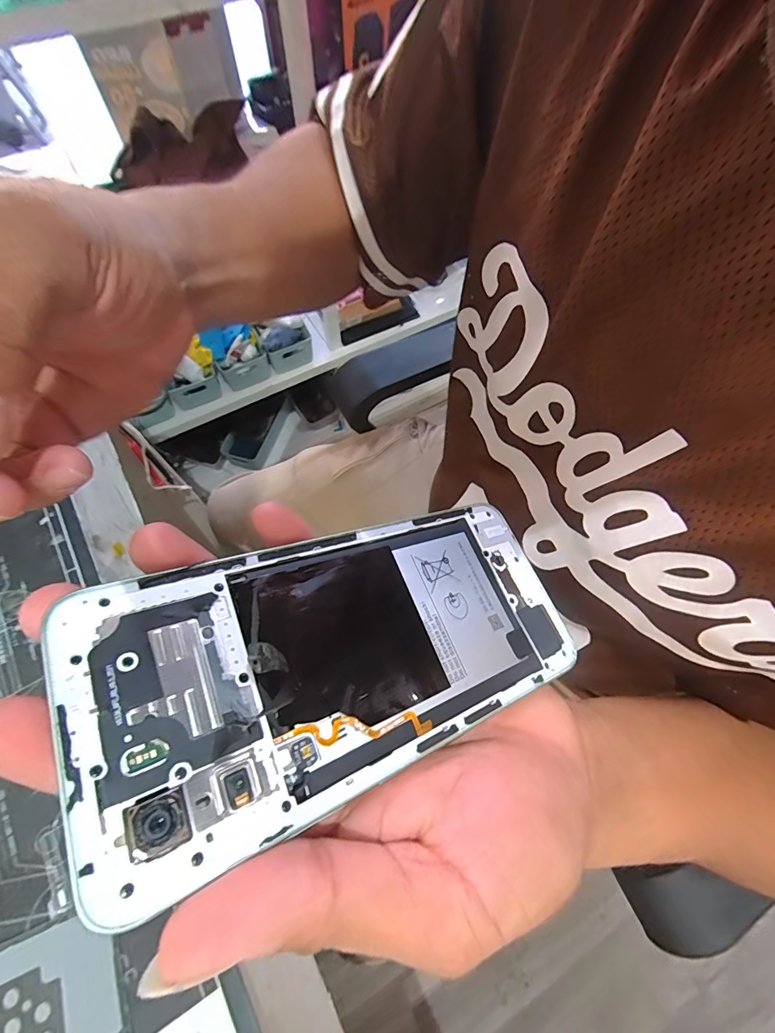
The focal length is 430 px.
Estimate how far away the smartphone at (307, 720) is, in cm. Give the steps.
Edge pixels: (63, 845), (533, 568)
Physical size across the view ≈ 17.8 cm
Size in pixels = √((533 - 63)² + (845 - 568)²) = 546 px
Depth = focal length · physical size / size in pixels = 430 · 17.8 / 546 = 14.0 cm
